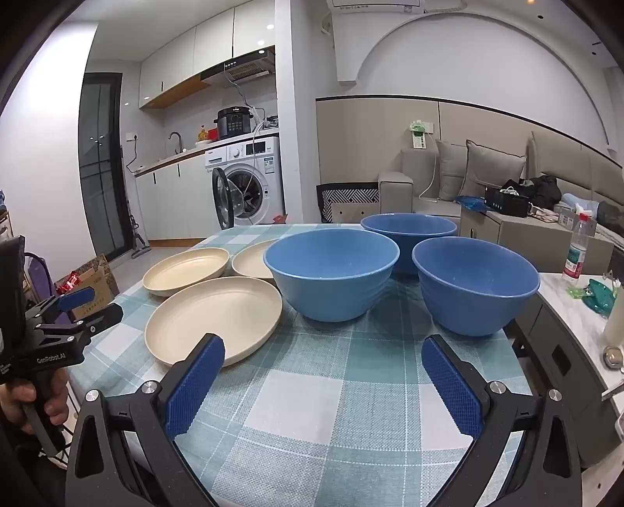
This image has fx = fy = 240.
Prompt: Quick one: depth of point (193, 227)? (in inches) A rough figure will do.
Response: 77 inches or so.

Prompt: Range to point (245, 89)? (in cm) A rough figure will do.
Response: The camera is 176 centimetres from point (245, 89).

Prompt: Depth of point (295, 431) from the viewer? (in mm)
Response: I'd say 164 millimetres.

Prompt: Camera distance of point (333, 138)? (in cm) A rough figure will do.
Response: Close to 181 centimetres.

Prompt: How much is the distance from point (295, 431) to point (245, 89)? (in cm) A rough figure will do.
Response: Somewhere around 260 centimetres.

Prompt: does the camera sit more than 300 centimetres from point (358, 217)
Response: No.

